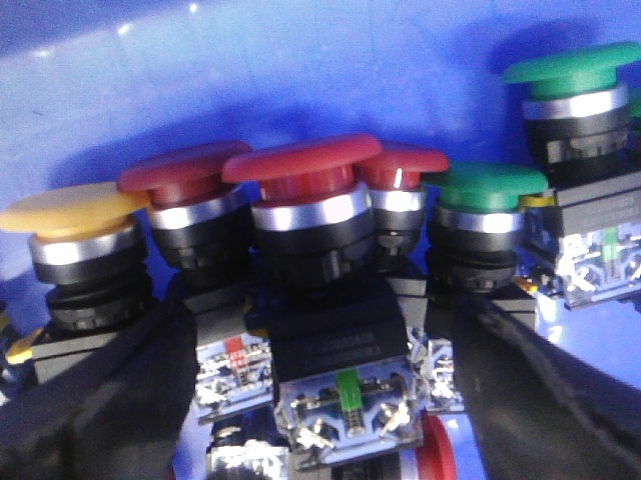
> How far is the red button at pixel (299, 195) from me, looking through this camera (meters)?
0.112
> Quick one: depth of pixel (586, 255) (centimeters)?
15.6
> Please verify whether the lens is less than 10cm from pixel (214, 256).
Nope
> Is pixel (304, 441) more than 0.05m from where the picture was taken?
Yep
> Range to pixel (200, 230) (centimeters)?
13.3
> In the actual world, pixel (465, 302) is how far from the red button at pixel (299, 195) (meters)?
0.044
